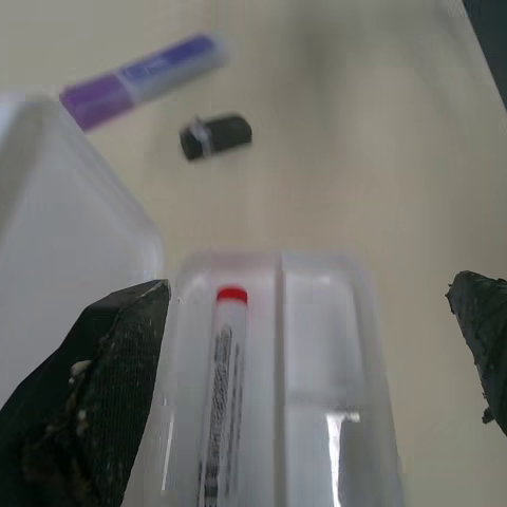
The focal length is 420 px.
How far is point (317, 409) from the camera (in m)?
0.163
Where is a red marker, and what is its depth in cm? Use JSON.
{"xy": [217, 391], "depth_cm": 16.4}
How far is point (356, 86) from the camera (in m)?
0.276
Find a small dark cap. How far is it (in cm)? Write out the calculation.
Position in the image: (216, 135)
Edge pixels: (181, 143), (248, 124)
Span in the image = √((248 − 181)² + (143 − 124)²) = 70 px
Real span ≈ 3.9 cm
Distance = focal length × real span / span in the image = 420 × 3.9 / 70 = 23.4 cm
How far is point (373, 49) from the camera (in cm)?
29.8
